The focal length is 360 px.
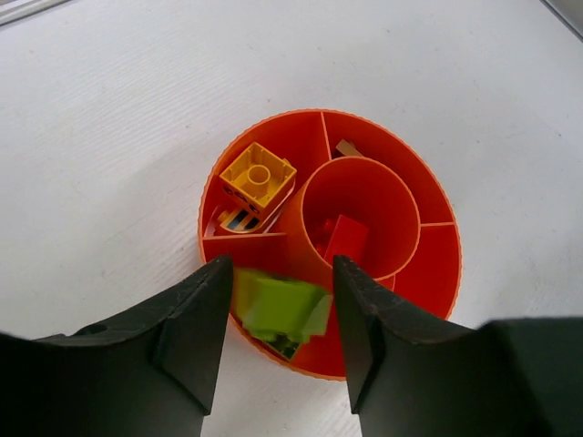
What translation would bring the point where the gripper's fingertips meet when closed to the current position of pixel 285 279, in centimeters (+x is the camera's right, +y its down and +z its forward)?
(0.2, 1.1, 2.0)

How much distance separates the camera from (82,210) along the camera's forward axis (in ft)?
0.811

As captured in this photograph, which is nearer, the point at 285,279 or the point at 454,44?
the point at 285,279

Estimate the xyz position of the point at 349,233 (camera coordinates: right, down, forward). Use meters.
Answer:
(0.030, 0.005, 0.194)

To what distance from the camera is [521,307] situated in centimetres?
32.4

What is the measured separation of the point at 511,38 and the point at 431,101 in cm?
18.3

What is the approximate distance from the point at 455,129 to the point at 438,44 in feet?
0.370

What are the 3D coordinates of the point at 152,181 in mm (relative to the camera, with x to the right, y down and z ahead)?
(-106, -32, 267)

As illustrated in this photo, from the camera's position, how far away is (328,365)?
17.5cm

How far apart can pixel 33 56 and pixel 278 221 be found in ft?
0.791

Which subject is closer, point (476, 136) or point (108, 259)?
point (108, 259)

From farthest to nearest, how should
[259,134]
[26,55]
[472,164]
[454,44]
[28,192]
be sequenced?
[454,44] > [472,164] > [26,55] > [28,192] > [259,134]

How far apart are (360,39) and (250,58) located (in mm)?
125

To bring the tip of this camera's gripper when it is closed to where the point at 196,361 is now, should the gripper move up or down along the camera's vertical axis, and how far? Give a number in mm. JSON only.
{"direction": "down", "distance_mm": 22}

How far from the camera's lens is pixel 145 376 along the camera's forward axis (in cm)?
6.5

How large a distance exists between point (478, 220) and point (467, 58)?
203mm

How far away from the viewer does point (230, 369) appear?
24.2 centimetres

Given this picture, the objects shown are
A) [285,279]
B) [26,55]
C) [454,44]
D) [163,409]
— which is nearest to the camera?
[163,409]

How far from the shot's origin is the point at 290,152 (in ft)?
0.756

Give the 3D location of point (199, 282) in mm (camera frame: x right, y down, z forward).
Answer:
(-29, 18, 110)

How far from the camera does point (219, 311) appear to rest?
12.7 cm

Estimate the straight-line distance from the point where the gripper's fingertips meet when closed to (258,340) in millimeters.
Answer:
40

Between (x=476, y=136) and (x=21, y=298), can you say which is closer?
(x=21, y=298)

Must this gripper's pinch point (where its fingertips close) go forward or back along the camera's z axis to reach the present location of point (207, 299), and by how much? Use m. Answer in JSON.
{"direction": "back", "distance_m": 0.041}

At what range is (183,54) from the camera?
308 millimetres

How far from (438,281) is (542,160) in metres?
0.281

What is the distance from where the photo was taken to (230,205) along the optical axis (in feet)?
0.705
